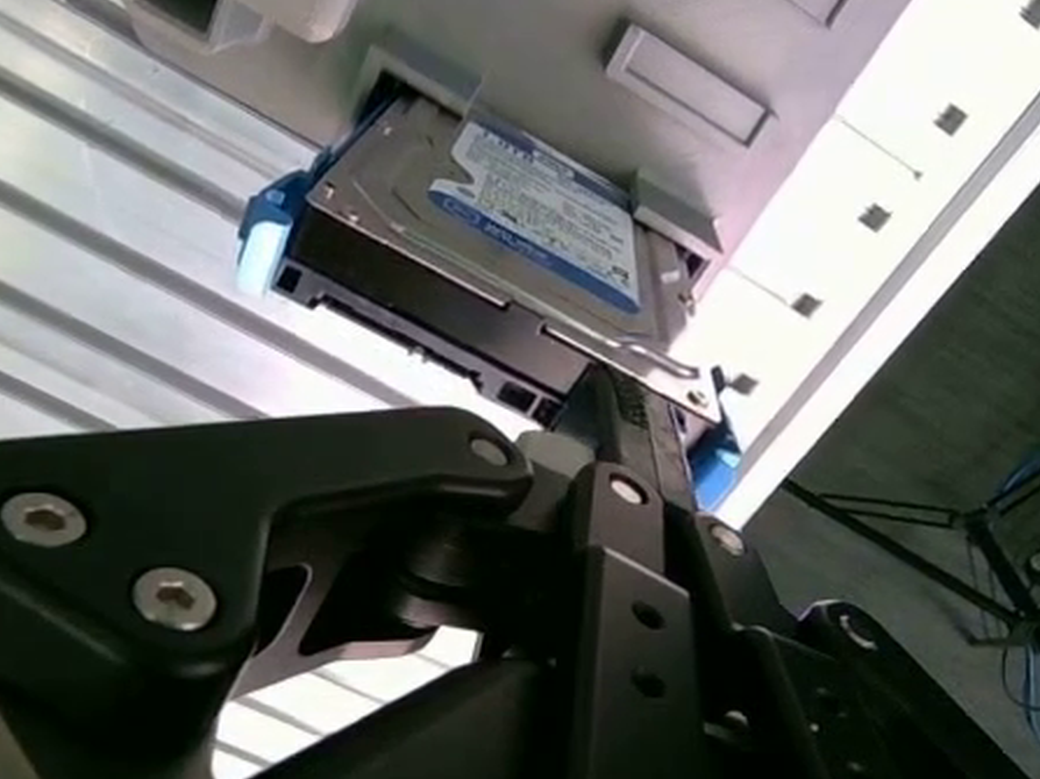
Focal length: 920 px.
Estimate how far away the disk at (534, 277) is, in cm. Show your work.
Actual span: about 8.7 cm
Opposite edges: (325, 174), (671, 345)
Span in pixels = sqrt((671 - 325)^2 + (345 - 174)^2) = 386 px
Distance = focal length * actual span / span in pixels = 920 * 8.7 / 386 = 20.7 cm
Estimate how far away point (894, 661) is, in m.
0.113
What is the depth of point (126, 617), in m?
0.069
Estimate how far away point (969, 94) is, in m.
0.310
